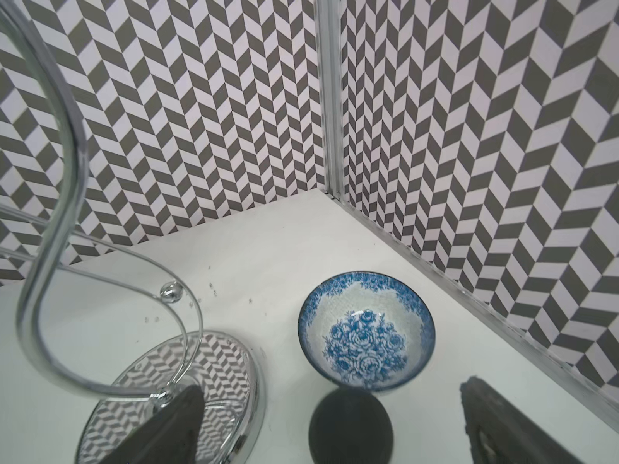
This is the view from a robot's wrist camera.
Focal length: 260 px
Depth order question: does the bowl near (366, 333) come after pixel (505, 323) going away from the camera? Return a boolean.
false
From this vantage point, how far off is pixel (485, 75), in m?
I'd estimate 0.277 m.
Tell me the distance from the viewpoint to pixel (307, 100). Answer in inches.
20.3 in from the camera.
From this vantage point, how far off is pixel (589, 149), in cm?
The camera is 22.0 cm from pixel (589, 149).
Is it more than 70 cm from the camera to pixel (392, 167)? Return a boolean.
false
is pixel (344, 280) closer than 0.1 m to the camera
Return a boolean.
false
